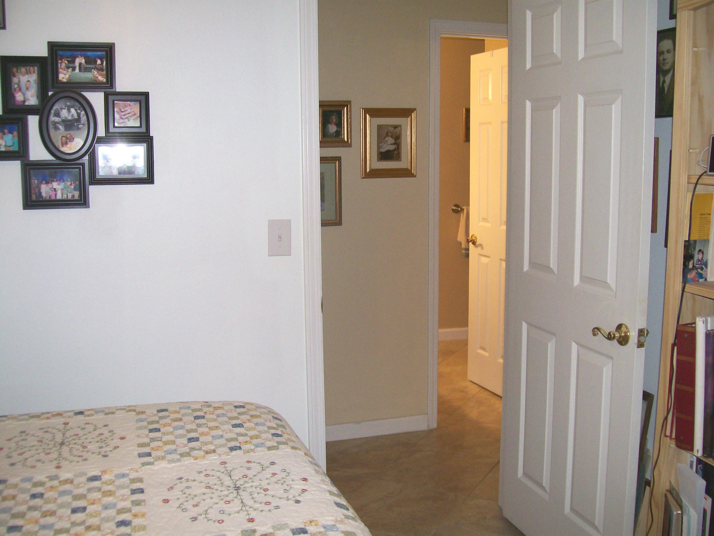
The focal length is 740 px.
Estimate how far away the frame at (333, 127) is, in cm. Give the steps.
Edges: (335, 100), (335, 147)
Physical size: about 22.4 cm
Apparent size = 147 - 100 = 47 px
Depth = focal length * physical size / apparent size = 740 * 22.4 / 47 = 352.7 cm
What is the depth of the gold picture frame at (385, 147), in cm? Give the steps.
Edges: (388, 108), (388, 177)
Physical size: about 34.3 cm
Apparent size = 177 - 108 = 69 px
Depth = focal length * physical size / apparent size = 740 * 34.3 / 69 = 367.9 cm
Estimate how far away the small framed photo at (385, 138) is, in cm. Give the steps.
Edges: (388, 108), (388, 177)
Physical size: about 34.4 cm
Apparent size = 177 - 108 = 69 px
Depth = focal length * physical size / apparent size = 740 * 34.4 / 69 = 368.9 cm
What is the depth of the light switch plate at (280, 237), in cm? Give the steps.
Edges: (279, 219), (279, 255)
Physical size: about 12.2 cm
Apparent size = 255 - 219 = 36 px
Depth = focal length * physical size / apparent size = 740 * 12.2 / 36 = 250.8 cm
